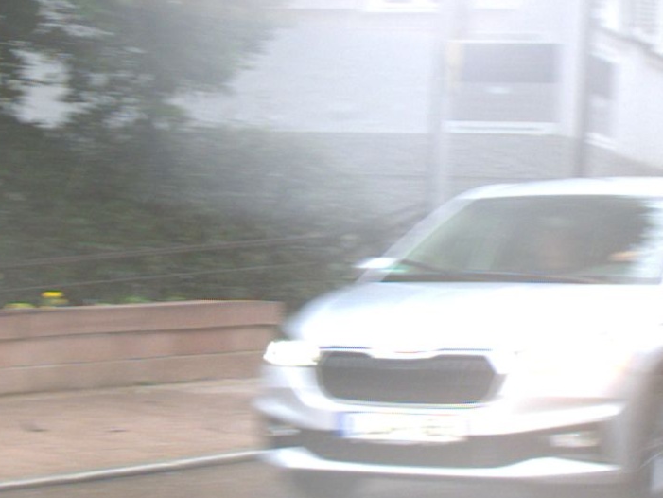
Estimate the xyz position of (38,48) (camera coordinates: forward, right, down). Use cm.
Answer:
(2517, -228, -155)

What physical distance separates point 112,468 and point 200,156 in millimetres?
9002

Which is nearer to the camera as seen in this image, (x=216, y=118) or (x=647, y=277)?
(x=647, y=277)

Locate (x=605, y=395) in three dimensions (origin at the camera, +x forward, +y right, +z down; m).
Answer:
(13.42, 1.12, 0.59)

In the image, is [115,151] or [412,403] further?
[115,151]

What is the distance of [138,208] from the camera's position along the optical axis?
24.2 metres

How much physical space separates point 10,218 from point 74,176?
0.60 m

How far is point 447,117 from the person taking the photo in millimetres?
28857

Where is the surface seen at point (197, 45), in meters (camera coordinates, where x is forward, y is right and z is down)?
(21.87, -0.91, -1.36)

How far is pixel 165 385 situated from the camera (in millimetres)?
19469

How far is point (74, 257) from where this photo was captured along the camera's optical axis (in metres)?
23.9

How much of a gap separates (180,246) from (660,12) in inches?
299

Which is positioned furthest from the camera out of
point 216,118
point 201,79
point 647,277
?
point 216,118

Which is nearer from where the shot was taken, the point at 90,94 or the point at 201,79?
the point at 201,79

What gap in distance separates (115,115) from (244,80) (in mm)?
1176

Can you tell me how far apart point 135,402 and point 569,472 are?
557cm

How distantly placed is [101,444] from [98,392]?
2.51 meters

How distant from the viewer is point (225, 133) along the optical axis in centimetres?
2479

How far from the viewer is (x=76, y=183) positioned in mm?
23769

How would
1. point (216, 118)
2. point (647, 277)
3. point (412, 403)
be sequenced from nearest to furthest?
point (412, 403)
point (647, 277)
point (216, 118)

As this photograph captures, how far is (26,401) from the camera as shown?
18259 mm

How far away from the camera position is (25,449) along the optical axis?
16.1 meters

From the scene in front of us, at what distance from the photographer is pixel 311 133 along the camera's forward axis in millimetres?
25269
